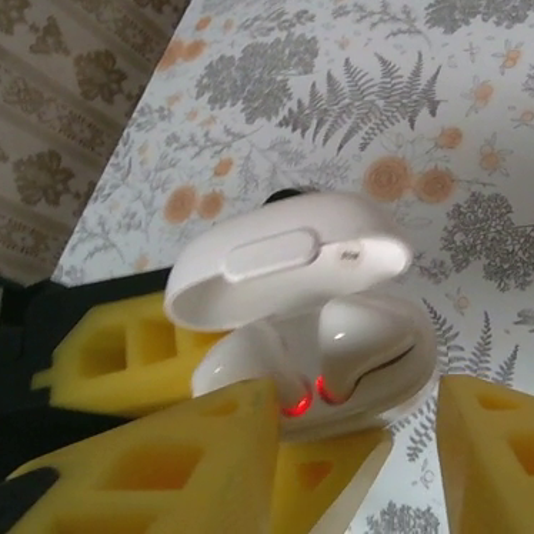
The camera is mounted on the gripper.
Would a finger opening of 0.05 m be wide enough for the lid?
yes
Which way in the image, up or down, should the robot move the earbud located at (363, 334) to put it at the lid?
up
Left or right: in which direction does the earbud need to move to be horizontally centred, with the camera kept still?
left
